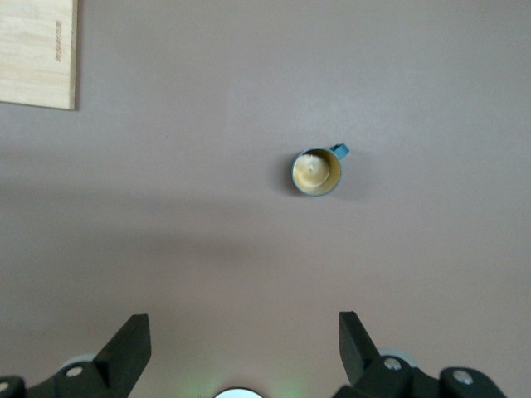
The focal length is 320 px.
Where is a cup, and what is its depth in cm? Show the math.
Pixel: (316, 169)
Edges: (292, 175), (341, 168)
Apparent span = sqrt((341 - 292)**2 + (175 - 168)**2) = 49 px
Physical span ~ 9.4 cm
Distance = focal length * physical span / apparent span = 320 * 9.4 / 49 = 61.4 cm
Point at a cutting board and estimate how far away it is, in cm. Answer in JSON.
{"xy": [37, 28], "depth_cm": 58.9}
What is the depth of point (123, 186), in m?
0.640
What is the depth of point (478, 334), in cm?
65.1
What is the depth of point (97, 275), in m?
0.668
